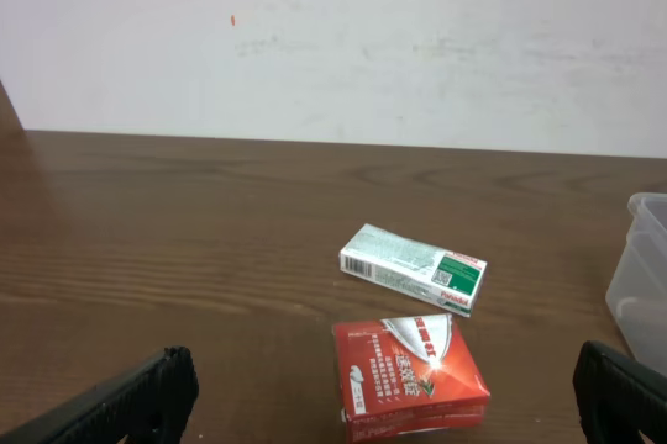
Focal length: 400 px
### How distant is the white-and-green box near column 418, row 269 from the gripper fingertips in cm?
23.9cm

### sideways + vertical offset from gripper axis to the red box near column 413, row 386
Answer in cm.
right: 2.2cm; down: 11.7cm

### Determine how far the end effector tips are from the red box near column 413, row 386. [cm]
15.3cm

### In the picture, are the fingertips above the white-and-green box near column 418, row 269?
no

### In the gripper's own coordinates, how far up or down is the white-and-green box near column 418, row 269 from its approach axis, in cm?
down: 10.9cm

